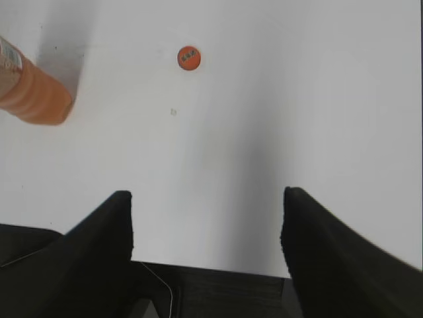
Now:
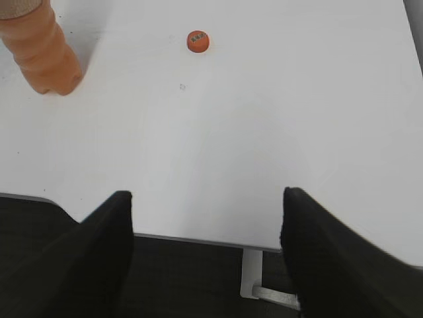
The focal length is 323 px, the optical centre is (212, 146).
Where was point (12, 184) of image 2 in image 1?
[23, 221]
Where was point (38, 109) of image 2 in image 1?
[34, 143]
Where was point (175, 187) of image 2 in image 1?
[166, 221]
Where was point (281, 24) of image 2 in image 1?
[280, 27]
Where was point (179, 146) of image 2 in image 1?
[170, 180]
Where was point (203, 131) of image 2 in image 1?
[192, 163]
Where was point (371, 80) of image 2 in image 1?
[368, 99]
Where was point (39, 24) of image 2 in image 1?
[20, 96]
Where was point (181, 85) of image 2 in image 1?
[171, 110]
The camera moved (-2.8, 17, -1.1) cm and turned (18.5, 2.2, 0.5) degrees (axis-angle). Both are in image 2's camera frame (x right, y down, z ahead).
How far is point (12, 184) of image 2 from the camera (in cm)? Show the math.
Match in image 1: (23, 221)
Lens distortion: small
Without the rotation = (23, 221) rotated by (-18.5, -2.2, -0.5) degrees = (-22, 351)
Disparity in y = 351 - 184 = 167 px
Pixels from centre = 351 - 146 = 205 px
Depth = (focal length * move down - pixels from centre * move ahead) / disparity = (323 * 17 - 205 * (-1.1)) / 167 = (5491 - (-225.5)) / 167 = 5716.5 / 167 = 34.2 cm
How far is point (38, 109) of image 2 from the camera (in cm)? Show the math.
Match in image 1: (34, 143)
Lens distortion: small
Without the rotation = (34, 143) rotated by (-18.5, -2.2, -0.5) degrees = (8, 254)
Disparity in y = 254 - 109 = 145 px
Pixels from centre = 254 - 146 = 108 px
Depth = (focal length * move down - pixels from centre * move ahead) / disparity = (323 * 17 - 108 * (-1.1)) / 145 = (5491 - (-118.8)) / 145 = 5609.8 / 145 = 38.7 cm
